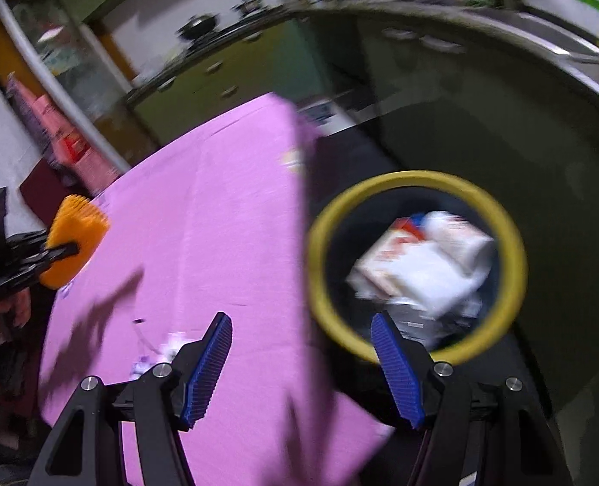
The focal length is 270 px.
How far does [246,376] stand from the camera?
19.4 centimetres

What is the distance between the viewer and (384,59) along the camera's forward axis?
718mm

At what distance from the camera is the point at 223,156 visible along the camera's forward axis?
391 millimetres

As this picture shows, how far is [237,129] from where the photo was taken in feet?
1.356

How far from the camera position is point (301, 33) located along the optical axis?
1.369 metres

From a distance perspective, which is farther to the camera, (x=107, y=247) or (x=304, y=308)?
(x=107, y=247)

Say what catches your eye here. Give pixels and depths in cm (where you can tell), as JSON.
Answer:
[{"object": "pink cloth", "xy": [51, 128]}, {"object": "yellow-rimmed trash bin", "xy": [515, 270], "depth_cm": 19.8}]

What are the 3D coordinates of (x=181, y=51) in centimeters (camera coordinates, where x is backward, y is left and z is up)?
(-156.2, 93.6, 155.5)

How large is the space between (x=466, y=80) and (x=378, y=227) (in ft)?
1.457

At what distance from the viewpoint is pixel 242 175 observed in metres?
0.344

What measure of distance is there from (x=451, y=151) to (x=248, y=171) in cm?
63.2

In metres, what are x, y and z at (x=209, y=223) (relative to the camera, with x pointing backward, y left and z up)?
(-0.314, 0.110, 0.025)

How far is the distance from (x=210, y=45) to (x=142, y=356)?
71.98 inches

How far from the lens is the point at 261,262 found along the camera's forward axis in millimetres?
253

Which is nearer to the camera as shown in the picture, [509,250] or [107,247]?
[509,250]

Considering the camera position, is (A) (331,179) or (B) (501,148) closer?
(B) (501,148)

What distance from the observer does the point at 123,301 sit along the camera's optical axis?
30.1 cm

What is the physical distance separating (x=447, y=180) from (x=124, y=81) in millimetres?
2266
